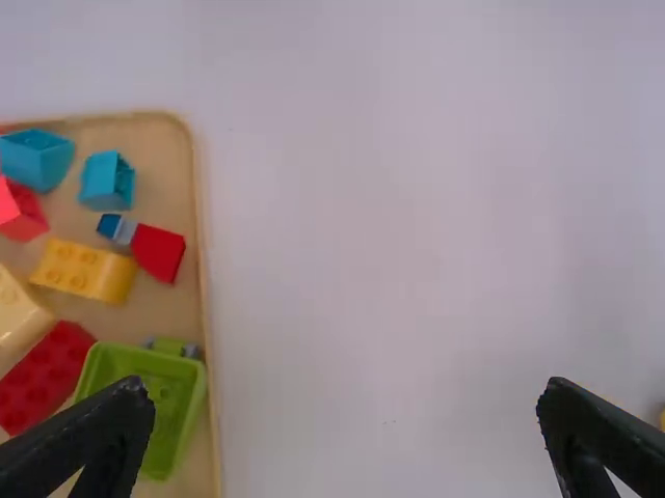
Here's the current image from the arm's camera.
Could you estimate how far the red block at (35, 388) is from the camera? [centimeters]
25
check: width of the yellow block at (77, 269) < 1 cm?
no
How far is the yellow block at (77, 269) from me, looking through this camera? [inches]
10
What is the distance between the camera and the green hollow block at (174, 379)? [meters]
0.25
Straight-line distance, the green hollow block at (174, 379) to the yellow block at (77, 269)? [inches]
4
